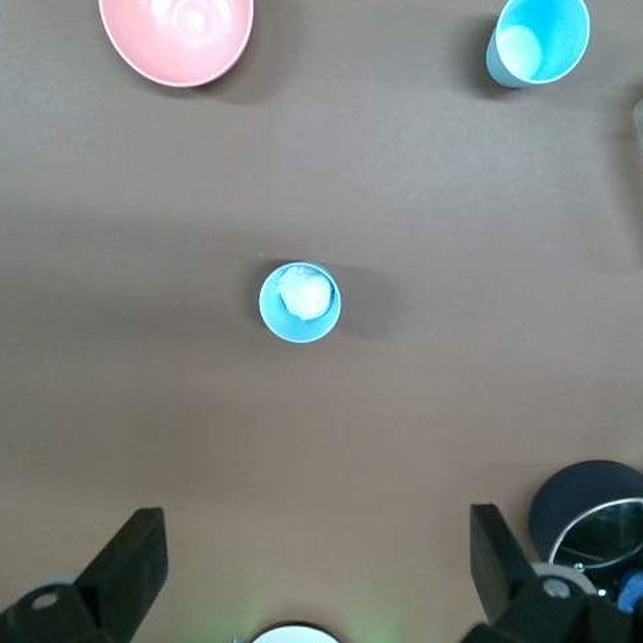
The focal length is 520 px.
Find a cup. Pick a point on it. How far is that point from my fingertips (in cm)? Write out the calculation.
Where the fingertips would meet: at (320, 512), depth ~ 16.4 cm
Cup: at (540, 39), depth ~ 48.7 cm
Ahead = object depth - fingertip depth = 48.7 - 16.4 = 32.3 cm
Right of the fingertips ~ 18.7 cm
Down from the fingertips ~ -32.9 cm
Total distance = sqrt(ahead**2 + right**2 + down**2) = sqrt(32.3**2 + 18.7**2 + (-32.9)**2) = 49.8 cm
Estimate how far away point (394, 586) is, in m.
0.657
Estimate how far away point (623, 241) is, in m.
0.537
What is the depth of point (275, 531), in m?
0.637
